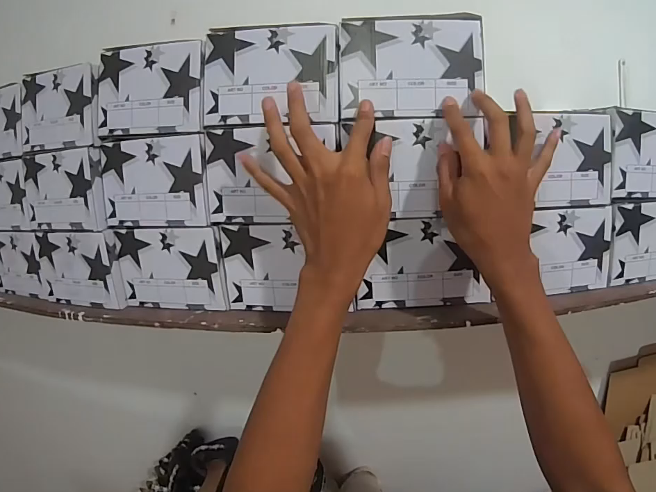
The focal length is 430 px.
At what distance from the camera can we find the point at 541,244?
422mm

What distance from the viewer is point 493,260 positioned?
0.339 m

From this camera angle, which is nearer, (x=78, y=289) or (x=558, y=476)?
(x=558, y=476)

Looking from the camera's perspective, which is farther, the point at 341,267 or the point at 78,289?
the point at 78,289

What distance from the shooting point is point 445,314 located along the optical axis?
17.12 inches

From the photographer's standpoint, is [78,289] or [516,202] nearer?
[516,202]

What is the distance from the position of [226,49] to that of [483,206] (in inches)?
11.88

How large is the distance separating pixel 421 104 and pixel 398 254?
0.510ft

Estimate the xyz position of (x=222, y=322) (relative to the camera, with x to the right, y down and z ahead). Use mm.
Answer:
(-117, 86, 460)

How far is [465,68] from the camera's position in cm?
37.6

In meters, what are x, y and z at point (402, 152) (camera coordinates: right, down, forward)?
(0.073, -0.092, 0.411)

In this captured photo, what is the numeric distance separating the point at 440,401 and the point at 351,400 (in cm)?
17.9

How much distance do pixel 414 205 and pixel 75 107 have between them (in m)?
0.417

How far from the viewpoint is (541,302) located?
13.08 inches

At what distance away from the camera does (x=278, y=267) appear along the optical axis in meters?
0.470

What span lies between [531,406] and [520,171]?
8.31 inches

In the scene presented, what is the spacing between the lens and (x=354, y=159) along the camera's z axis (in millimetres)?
362

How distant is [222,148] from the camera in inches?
17.27

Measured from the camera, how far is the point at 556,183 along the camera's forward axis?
39.8cm

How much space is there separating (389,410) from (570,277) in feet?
1.696

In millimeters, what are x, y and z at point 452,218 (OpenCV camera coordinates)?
(108, -23, 363)
